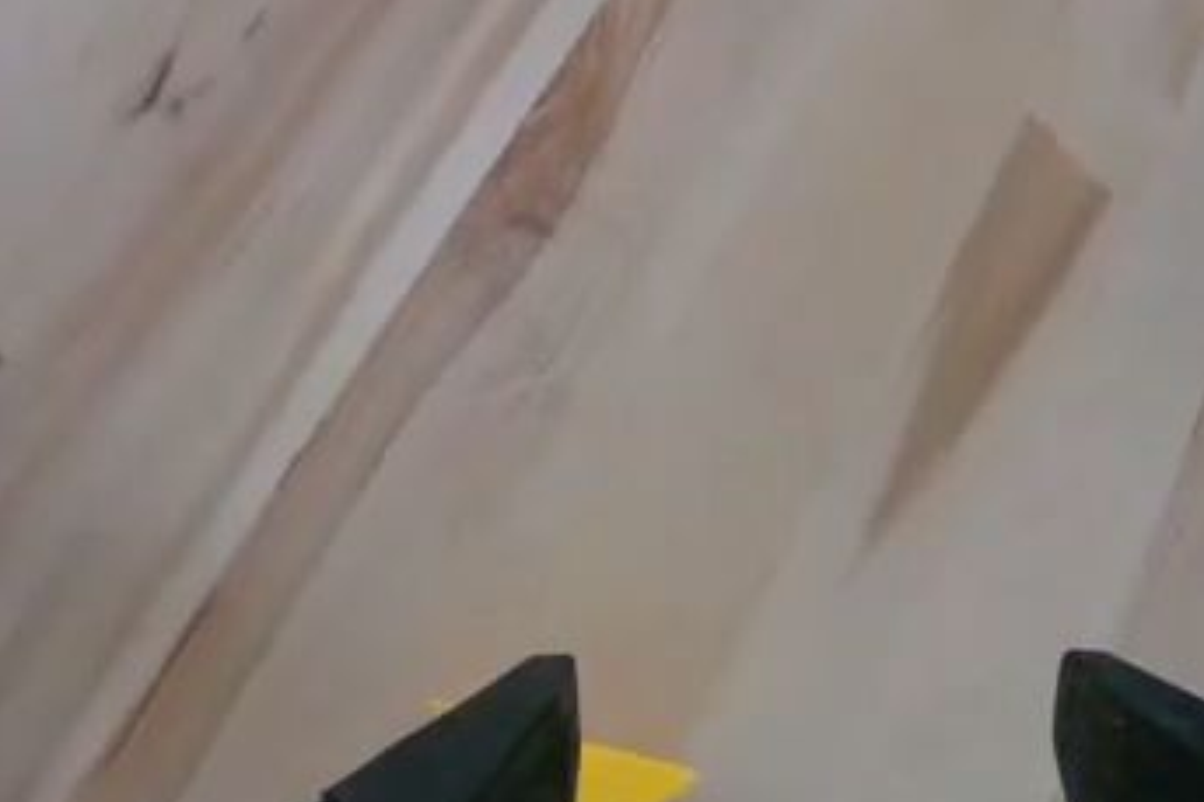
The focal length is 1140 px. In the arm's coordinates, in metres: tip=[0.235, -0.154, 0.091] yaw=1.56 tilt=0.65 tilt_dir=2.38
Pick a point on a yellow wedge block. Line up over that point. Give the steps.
Yellow wedge block: at (631, 786)
Spot straight below the gripper: (515, 679)
Gap right in the image ≈ 0.010 m
Gap up in the image ≈ -0.016 m
Image right, in the arm's axes = (cos(yaw), sin(yaw)) = (cos(1.56), sin(1.56)) = (0.011, 1.000)
Image up, in the arm's axes = (-sin(yaw), cos(yaw)) = (-1.000, 0.011)
Move = gap right * image right + gap up * image up = 0.010 * (0.011, 1.000) + (-0.016) * (-1.000, 0.011) = (0.016, 0.010) m
Target = tip + move = (0.235, -0.154) + (0.016, 0.010) = (0.251, -0.144) m
Distance to move = sqrt(0.016^2 + 0.010^2) = 0.019 m
Lined up to begin with (within 0.02 m)? 0.019 < 0.02, so yes
